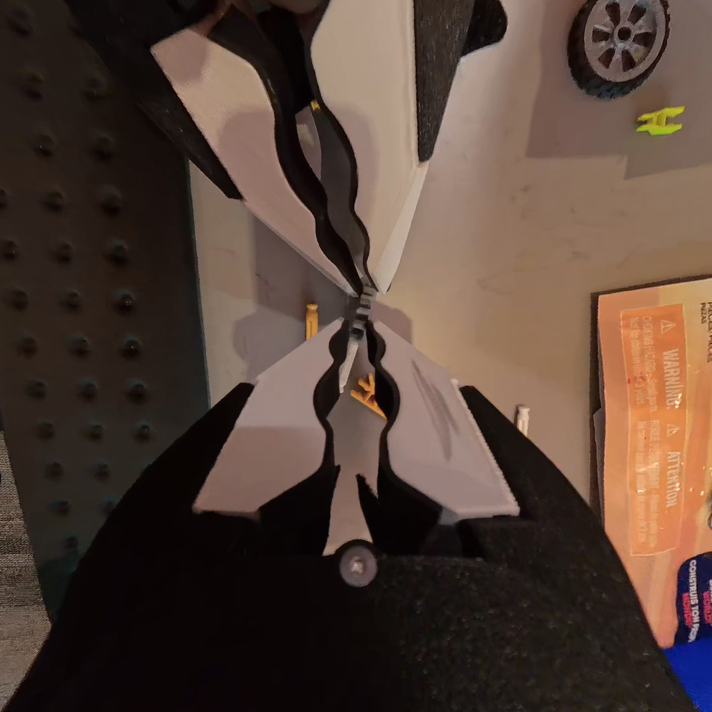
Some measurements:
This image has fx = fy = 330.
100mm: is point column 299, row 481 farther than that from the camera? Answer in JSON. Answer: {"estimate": false}
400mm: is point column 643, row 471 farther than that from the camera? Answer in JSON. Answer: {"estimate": false}
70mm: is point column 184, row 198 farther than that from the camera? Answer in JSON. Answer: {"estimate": true}
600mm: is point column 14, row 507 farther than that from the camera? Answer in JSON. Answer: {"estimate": true}
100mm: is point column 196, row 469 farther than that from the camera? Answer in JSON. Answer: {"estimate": false}
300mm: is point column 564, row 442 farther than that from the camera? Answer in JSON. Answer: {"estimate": false}
